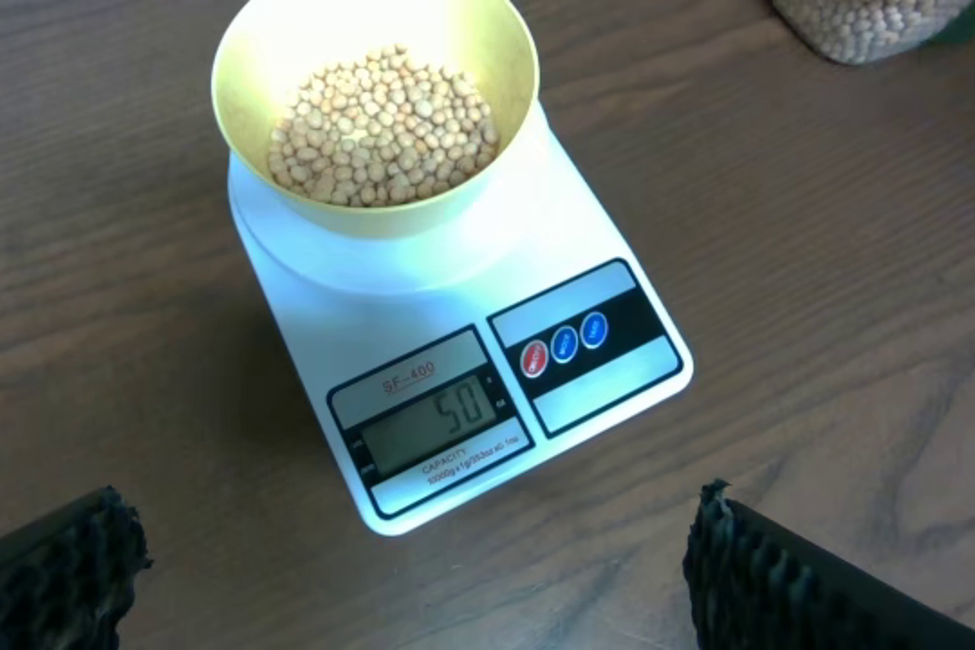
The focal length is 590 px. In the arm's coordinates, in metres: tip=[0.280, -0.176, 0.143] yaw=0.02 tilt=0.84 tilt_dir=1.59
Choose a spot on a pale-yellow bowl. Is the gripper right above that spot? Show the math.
Pale-yellow bowl: pixel (504, 64)
Going straight down, the gripper lands at: (415, 551)
Gap right in the image ≈ 0.033 m
Gap up in the image ≈ 0.179 m
Image right, in the arm's axes = (cos(yaw), sin(yaw)) = (cos(0.02), sin(0.02)) = (1.000, 0.020)
Image up, in the arm's axes = (-sin(yaw), cos(yaw)) = (-0.020, 1.000)
Move = gap right × image right + gap up × image up = 0.033 × (1.000, 0.020) + 0.179 × (-0.020, 1.000) = (0.029, 0.180) m
New position = tip + move = (0.280, -0.176) + (0.029, 0.180) = (0.309, 0.004) m
Distance to move = √(0.029² + 0.180²) = 0.182 m
Lined up (within 0.02 m)? 0.182 ≥ 0.02, so no
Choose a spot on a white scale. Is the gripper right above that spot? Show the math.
White scale: pixel (614, 369)
Going straight down, the gripper lands at: (415, 551)
Gap right in the image ≈ 0.081 m
Gap up in the image ≈ 0.071 m
Image right, in the arm's axes = (cos(yaw), sin(yaw)) = (cos(0.02), sin(0.02)) = (1.000, 0.020)
Image up, in the arm's axes = (-sin(yaw), cos(yaw)) = (-0.020, 1.000)
Move = gap right × image right + gap up × image up = 0.081 × (1.000, 0.020) + 0.071 × (-0.020, 1.000) = (0.080, 0.073) m
New position = tip + move = (0.280, -0.176) + (0.080, 0.073) = (0.360, -0.103) m
Distance to move = √(0.080² + 0.073²) = 0.108 m
Lined up (within 0.02 m)? 0.108 ≥ 0.02, so no
